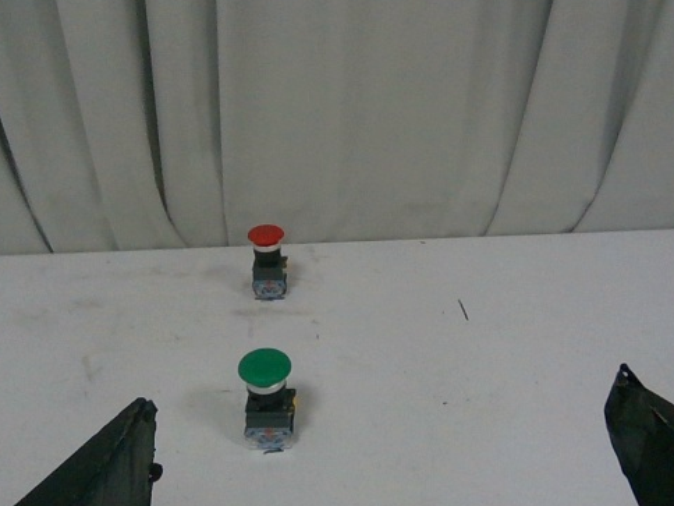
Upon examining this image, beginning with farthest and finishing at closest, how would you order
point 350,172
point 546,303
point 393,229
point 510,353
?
point 393,229, point 350,172, point 546,303, point 510,353

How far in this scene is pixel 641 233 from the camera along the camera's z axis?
736 millimetres

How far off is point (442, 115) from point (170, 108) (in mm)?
297

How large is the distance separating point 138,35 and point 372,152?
278 mm

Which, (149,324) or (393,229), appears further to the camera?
(393,229)

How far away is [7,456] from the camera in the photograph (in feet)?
1.357

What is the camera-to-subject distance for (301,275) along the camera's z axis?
65.0 centimetres

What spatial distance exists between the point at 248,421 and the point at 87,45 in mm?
413

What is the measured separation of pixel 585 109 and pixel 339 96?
0.274m

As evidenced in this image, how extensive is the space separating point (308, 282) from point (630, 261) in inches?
15.23

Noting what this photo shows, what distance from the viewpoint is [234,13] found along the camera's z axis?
21.68 inches

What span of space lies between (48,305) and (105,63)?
0.268m

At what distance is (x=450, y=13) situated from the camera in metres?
0.564

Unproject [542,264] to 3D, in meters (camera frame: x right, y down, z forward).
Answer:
(0.245, 0.014, 0.670)

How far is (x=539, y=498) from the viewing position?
382 millimetres

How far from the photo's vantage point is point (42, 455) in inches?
16.33

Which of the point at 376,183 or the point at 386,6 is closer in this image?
the point at 386,6

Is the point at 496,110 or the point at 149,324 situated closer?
the point at 149,324

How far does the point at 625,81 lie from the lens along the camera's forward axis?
628mm

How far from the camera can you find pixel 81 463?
0.077 meters

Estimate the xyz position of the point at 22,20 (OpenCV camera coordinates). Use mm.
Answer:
(-317, -235, 552)

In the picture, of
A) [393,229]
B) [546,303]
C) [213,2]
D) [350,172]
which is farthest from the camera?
[393,229]

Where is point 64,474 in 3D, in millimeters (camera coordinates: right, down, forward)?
(-38, 31, 75)
